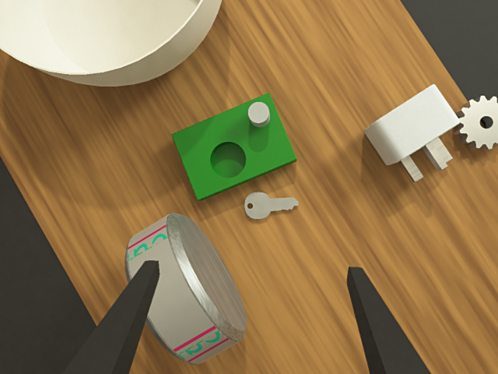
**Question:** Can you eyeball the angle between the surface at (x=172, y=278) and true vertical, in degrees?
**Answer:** 77

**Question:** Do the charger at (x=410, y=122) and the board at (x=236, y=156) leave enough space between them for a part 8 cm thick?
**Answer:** No.

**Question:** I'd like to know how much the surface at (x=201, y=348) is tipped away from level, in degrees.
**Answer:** 46

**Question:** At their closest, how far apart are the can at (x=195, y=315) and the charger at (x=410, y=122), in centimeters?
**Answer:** 13

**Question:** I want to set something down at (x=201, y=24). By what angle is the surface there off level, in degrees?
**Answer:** 85

